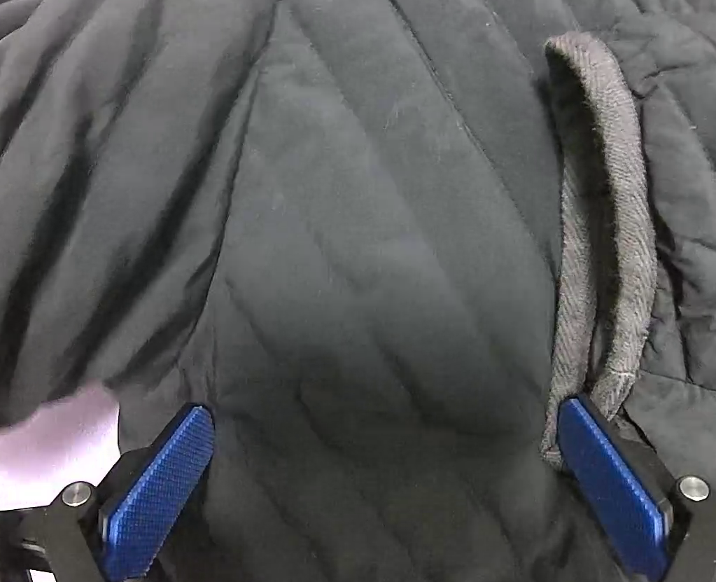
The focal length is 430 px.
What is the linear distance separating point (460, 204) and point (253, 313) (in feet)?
0.204

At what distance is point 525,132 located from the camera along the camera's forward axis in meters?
0.106

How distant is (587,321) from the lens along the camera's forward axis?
102mm

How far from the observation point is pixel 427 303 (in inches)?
4.22

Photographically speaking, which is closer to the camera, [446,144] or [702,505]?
[702,505]

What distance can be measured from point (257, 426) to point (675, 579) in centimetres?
10.7

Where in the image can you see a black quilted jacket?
[375, 143]

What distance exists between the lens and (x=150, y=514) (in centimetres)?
7.8

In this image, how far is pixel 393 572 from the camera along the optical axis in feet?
0.330

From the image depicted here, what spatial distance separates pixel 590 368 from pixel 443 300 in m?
0.046

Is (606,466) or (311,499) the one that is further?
(311,499)

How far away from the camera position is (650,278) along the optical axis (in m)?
0.089

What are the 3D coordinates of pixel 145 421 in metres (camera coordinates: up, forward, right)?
(-0.041, 0.121, -0.068)

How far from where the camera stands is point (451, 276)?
0.107 metres

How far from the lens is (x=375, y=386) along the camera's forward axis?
4.36 inches

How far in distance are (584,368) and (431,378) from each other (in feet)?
0.138

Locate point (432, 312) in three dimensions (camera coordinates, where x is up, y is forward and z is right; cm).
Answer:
(-0.5, 10.7, 1.9)

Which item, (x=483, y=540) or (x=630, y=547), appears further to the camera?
(x=483, y=540)

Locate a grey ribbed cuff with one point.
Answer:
(606, 227)
